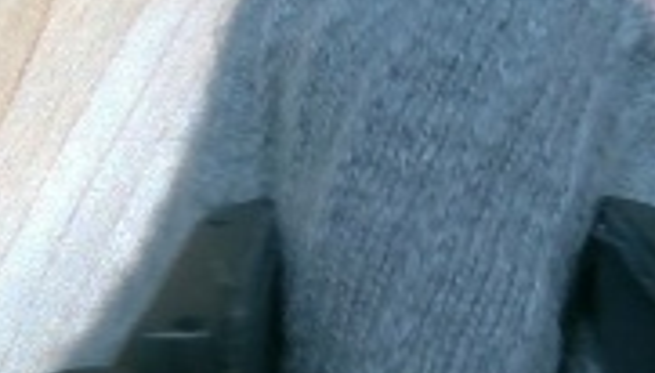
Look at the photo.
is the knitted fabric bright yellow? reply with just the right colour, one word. blue
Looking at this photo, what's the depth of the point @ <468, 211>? 93 mm
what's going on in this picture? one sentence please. a blurry close-up of greyish-blue knitted fabric between two dark gripper fingers, with a pale, lined surface off to the left.
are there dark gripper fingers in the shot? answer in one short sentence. yes, dark fingers show at the lower left and right.
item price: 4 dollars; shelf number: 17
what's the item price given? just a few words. 4 dollars
